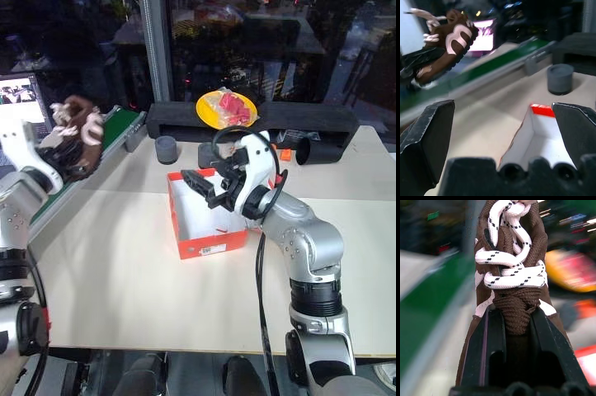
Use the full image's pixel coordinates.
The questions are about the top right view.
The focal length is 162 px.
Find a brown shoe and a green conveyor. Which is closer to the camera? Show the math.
Brown shoe: pixel (447, 45), depth ≈ 30.8 cm
Green conveyor: pixel (486, 70), depth ≈ 47.2 cm
Compare the depths: 30.8 < 47.2
Closer to the camera: brown shoe
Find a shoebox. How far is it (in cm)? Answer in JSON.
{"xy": [543, 135], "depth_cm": 31.6}
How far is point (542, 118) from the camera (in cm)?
29.3
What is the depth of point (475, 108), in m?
0.485
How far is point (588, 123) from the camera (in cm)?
7.1
